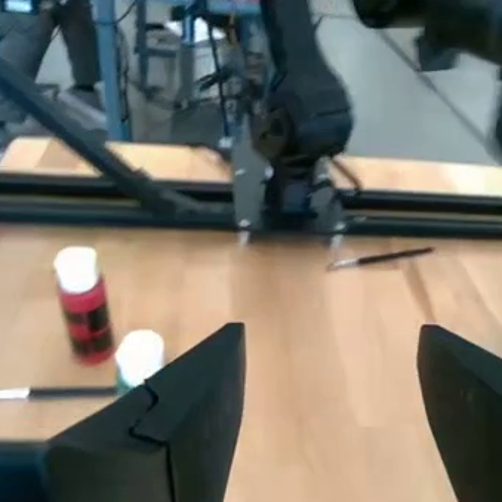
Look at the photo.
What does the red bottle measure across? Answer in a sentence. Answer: My estimate is 3.0 cm.
